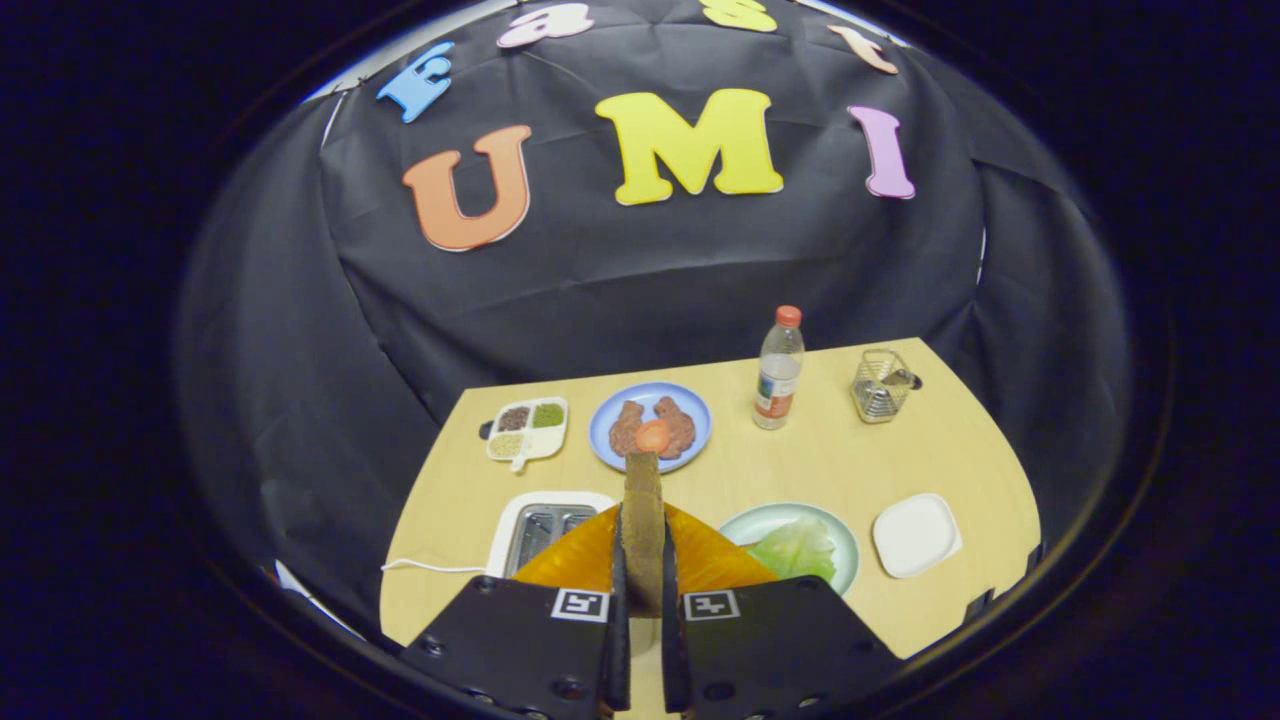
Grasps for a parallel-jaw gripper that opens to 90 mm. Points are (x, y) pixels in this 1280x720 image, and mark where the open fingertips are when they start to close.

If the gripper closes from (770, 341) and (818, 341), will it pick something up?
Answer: No

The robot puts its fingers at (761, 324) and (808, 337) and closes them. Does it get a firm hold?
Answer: Yes

